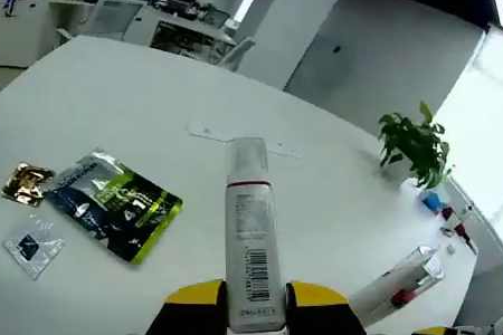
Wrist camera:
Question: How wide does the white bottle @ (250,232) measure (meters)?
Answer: 0.027 m

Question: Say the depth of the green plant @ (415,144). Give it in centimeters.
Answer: 77.2 cm

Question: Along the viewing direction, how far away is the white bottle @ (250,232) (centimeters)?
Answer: 11.9 cm

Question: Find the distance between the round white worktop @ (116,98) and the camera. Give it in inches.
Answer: 16.7 in

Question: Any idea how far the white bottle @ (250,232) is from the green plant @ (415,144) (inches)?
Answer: 36.3 in

